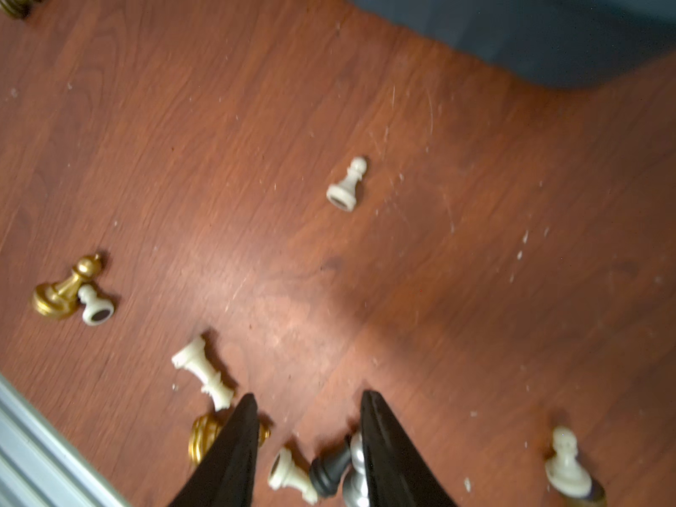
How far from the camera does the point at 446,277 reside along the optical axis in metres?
0.151

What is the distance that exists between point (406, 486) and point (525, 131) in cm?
14.8

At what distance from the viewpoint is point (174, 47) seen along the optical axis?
0.159m

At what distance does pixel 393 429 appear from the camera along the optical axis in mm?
78

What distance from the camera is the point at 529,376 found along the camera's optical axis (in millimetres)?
150

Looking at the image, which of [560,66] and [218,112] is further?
[218,112]

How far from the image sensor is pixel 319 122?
0.152 m

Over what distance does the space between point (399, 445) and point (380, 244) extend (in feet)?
0.310

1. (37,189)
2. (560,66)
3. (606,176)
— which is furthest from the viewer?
(37,189)

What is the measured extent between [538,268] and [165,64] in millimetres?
229

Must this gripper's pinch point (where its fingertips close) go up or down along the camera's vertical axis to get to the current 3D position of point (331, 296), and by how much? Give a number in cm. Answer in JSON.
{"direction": "up", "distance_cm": 2.8}

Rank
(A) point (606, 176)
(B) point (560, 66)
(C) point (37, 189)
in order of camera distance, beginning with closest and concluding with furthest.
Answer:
1. (B) point (560, 66)
2. (A) point (606, 176)
3. (C) point (37, 189)

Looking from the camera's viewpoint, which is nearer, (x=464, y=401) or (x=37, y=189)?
(x=464, y=401)

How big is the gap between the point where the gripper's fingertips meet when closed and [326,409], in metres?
0.074

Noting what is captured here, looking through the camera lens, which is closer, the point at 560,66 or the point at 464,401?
the point at 560,66

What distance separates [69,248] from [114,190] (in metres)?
0.051

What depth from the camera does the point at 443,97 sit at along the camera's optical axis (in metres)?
0.144

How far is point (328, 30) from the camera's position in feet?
0.489

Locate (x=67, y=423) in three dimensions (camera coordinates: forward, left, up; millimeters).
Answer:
(184, 189, -111)

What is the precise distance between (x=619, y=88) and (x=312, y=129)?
0.461 feet

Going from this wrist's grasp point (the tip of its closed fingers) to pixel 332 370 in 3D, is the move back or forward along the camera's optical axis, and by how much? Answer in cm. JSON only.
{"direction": "forward", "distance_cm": 6.5}

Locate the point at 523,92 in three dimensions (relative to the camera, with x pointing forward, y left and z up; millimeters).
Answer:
(141, -87, 71)

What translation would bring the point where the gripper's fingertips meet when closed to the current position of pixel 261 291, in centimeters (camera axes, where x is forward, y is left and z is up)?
(6.7, 3.8, 2.9)

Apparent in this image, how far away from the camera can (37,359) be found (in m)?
0.184

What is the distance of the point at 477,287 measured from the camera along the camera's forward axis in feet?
0.491

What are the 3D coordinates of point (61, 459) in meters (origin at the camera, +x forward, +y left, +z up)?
(0.186, 0.196, -0.136)
